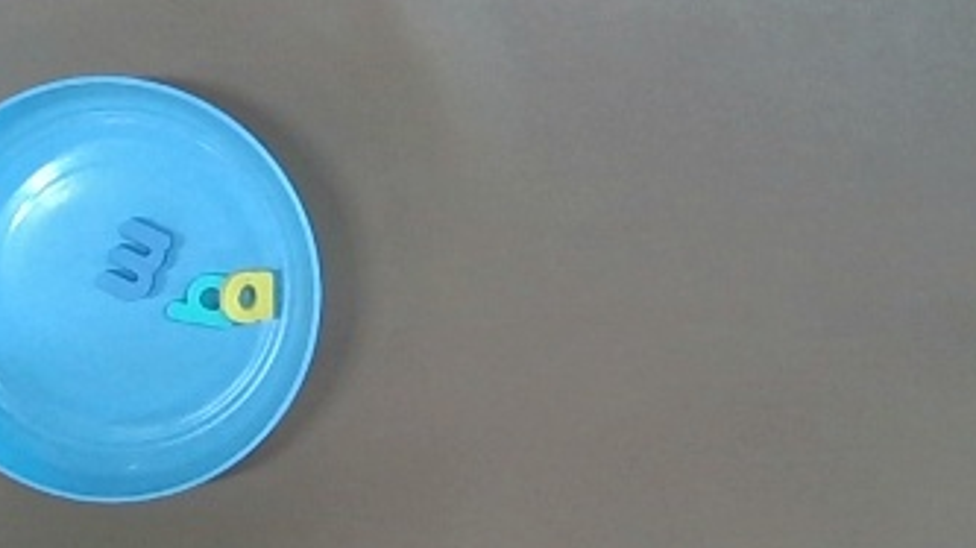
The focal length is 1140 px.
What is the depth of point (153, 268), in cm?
53.6
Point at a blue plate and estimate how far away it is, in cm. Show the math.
Position in the image: (104, 271)
Edges: (108, 77), (108, 499)
Span in pixels = 499 - 77 = 422 px
Actual span ~ 19.8 cm
Distance = focal length * actual span / span in pixels = 1140 * 19.8 / 422 = 53.5 cm
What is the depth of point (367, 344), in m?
0.55
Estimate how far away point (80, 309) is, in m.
0.54
